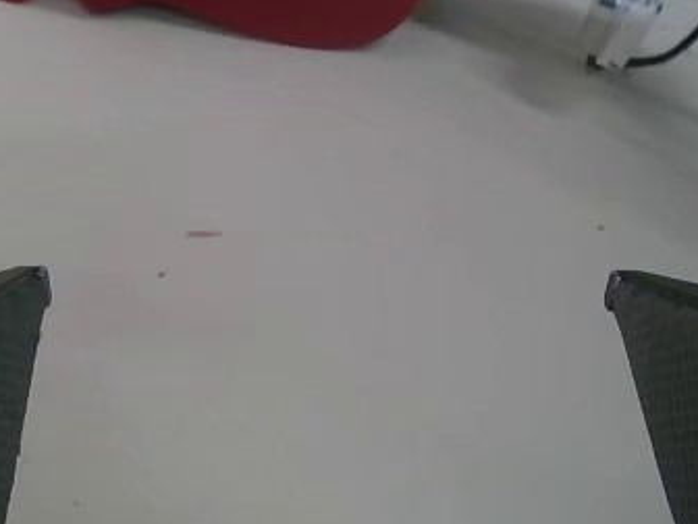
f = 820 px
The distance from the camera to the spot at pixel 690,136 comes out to 18.1 inches.
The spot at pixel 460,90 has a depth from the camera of 16.5 inches.
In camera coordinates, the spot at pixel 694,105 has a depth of 19.2 inches.
